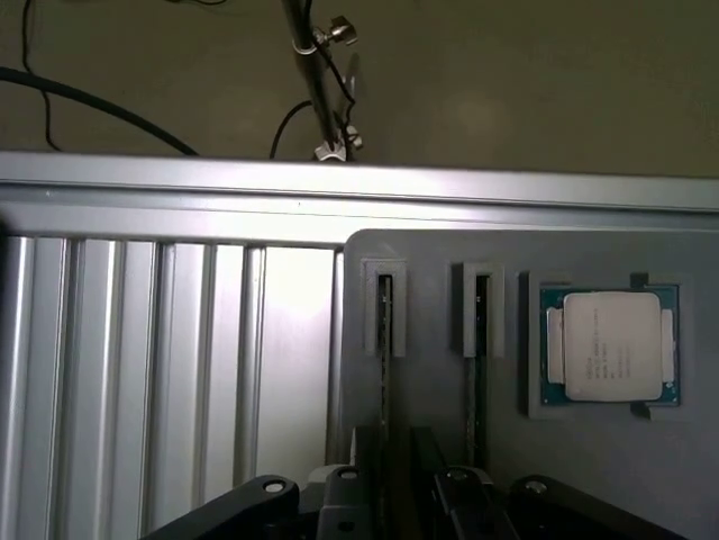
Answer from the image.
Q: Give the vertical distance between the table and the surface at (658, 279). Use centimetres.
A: 1.7 centimetres.
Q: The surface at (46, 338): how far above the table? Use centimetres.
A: 0.0 centimetres.
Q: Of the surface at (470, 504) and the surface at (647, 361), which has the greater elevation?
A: The surface at (470, 504).
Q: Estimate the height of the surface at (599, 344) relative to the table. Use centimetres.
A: 2.2 centimetres.
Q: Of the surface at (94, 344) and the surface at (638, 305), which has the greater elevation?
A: The surface at (638, 305).
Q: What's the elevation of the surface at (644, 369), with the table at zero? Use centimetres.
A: 2.2 centimetres.
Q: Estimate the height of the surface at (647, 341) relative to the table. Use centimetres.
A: 2.2 centimetres.
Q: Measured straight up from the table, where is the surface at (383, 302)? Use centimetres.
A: 1.7 centimetres.
